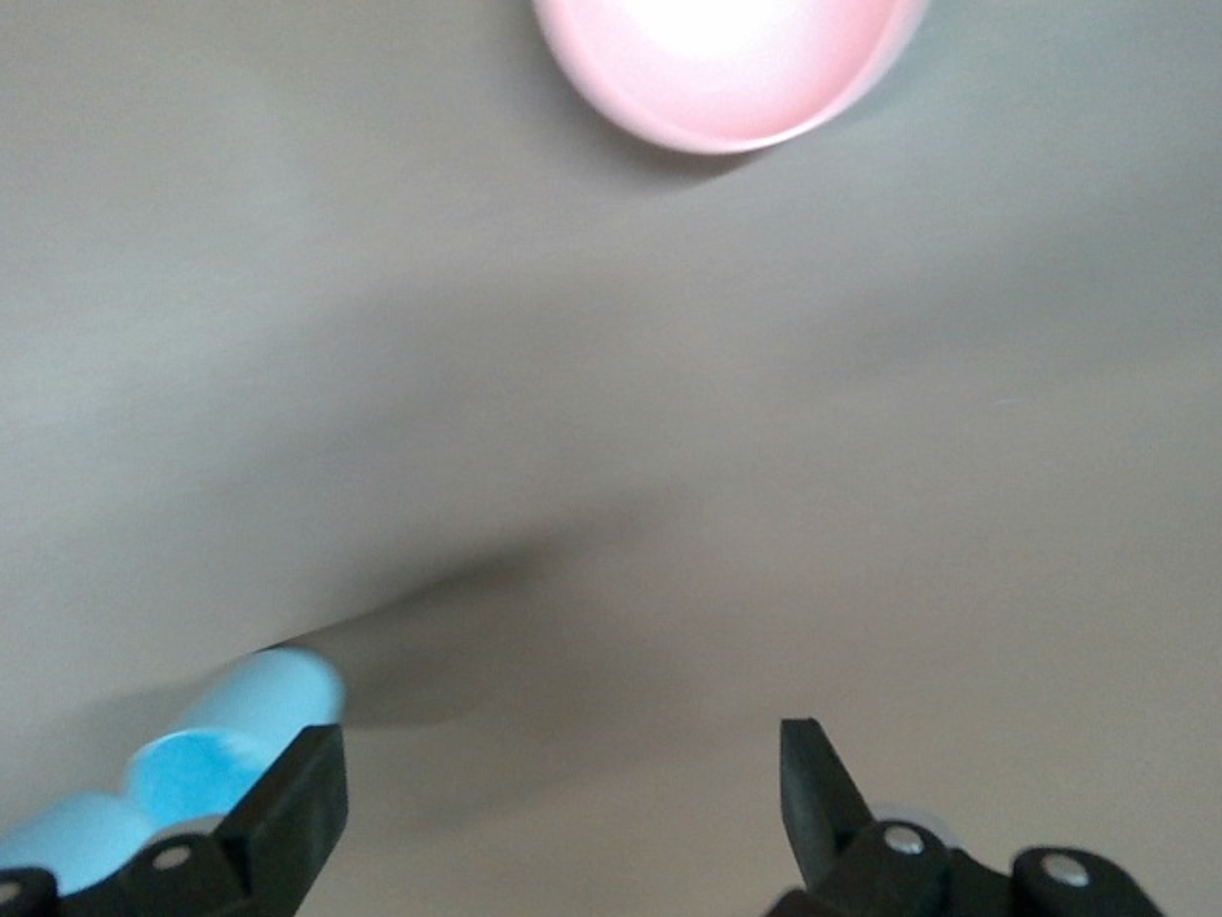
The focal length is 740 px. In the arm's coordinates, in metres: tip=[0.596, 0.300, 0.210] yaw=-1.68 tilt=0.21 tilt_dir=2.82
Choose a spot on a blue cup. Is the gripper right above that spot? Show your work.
Blue cup: pixel (193, 772)
Going straight down, the gripper lands at: (608, 444)
Offset right in the picture ≈ -0.193 m
Offset up in the picture ≈ -0.138 m
Picture right, in the arm's axes = (cos(yaw), sin(yaw)) = (cos(-1.68), sin(-1.68)) = (-0.109, -0.994)
Picture up, in the arm's axes = (-sin(yaw), cos(yaw)) = (0.994, -0.109)
Move = offset right × picture right + offset up × picture up = -0.193 × (-0.109, -0.994) + (-0.138) × (0.994, -0.109) = (-0.116, 0.207) m
Goal = tip + move = (0.596, 0.300) + (-0.116, 0.207) = (0.480, 0.507) m
Distance to move = √((-0.116)² + 0.207²) = 0.237 m
Lined up (within 0.02 m)? 0.237 ≥ 0.02, so no
